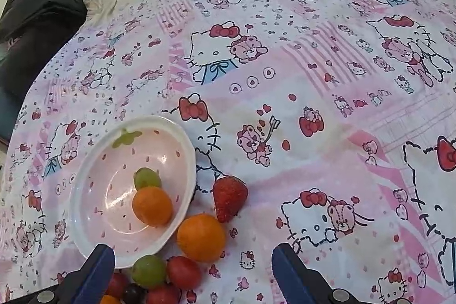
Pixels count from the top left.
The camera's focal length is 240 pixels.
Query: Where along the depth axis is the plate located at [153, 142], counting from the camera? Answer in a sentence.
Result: The camera is separated from the plate located at [153, 142] by 31.2 cm.
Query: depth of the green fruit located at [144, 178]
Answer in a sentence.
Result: The camera's distance to the green fruit located at [144, 178] comes out to 26.7 cm.
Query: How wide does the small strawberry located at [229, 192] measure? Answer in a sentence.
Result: To fit around the small strawberry located at [229, 192], the fingers should spread 3.0 cm.
